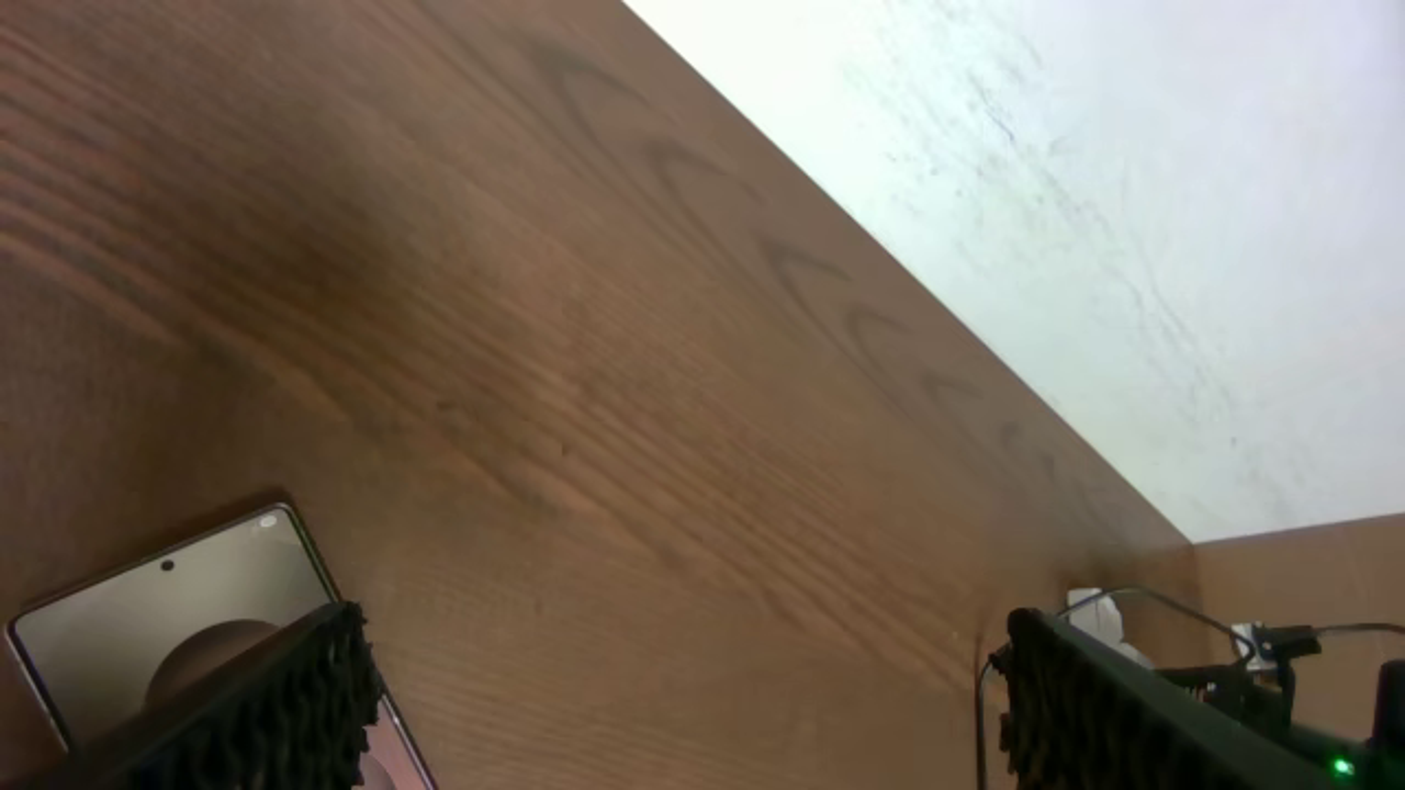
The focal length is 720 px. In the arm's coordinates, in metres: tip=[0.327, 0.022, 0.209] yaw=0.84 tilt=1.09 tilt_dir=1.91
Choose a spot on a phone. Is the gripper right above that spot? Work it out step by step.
Phone: pixel (128, 635)
Going straight down, the gripper lands at: (270, 692)
Offset right in the picture ≈ -0.045 m
Offset up in the picture ≈ 0.014 m
Picture right, in the arm's axes = (cos(yaw), sin(yaw)) = (cos(0.84), sin(0.84)) = (0.667, 0.745)
Picture up, in the arm's axes = (-sin(yaw), cos(yaw)) = (-0.745, 0.667)
Move = offset right * picture right + offset up * picture up = -0.045 * (0.667, 0.745) + 0.014 * (-0.745, 0.667) = (-0.040, -0.024) m
Target = tip + move = (0.327, 0.022) + (-0.040, -0.024) = (0.287, -0.002) m
Distance to move = sqrt((-0.040)^2 + (-0.024)^2) = 0.047 m
Lined up (within 0.02 m)? 0.047 >= 0.02, so no
